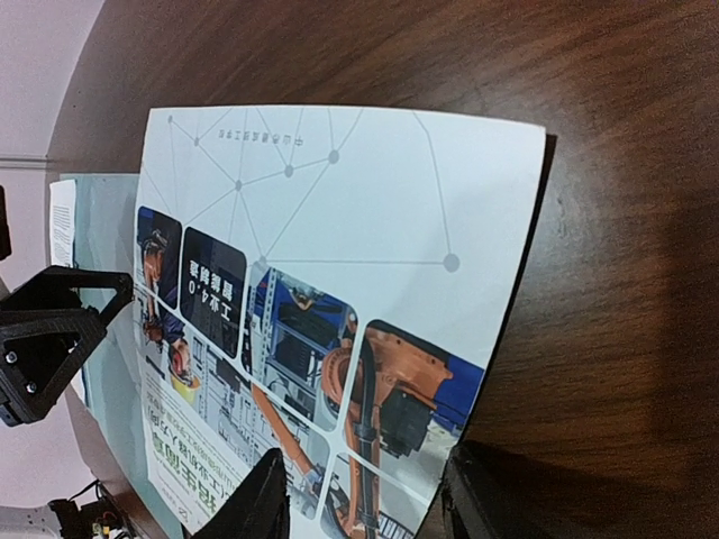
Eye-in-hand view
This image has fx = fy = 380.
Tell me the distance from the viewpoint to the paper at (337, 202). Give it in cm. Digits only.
11.3
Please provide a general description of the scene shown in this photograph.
A printed brochure with Chinese text and pictures of orange industrial robot arms lies on a dark brown wooden surface. Black gripper fingers are visible at the bottom edge, and another black mechanical part extends in from the left. Behind the brochure, on the left, there is a pale blue-green item and a white sheet with printed text.
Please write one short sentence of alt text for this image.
A brochure showing orange industrial robots rests on a dark wooden surface near black gripper fingers.
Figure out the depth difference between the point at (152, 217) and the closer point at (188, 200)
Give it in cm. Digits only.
2.8
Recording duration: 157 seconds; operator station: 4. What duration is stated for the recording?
The stated recording duration is 157 seconds.
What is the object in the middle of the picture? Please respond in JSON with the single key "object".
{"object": "printed brochure"}
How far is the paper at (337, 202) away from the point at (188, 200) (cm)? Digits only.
9.5
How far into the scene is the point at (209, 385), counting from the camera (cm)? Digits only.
16.7
